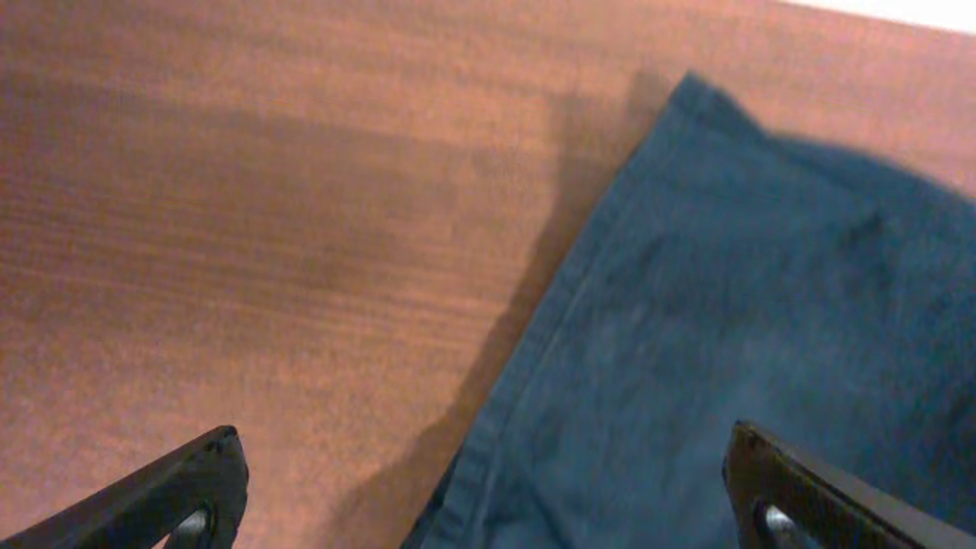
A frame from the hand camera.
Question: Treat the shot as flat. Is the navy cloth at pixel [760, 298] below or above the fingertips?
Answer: Above

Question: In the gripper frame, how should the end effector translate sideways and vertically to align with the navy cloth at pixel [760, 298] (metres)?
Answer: Right by 0.135m, down by 0.045m

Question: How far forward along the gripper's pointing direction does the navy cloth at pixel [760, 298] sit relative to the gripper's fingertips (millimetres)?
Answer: 144mm

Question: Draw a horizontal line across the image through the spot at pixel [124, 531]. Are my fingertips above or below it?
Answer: Above

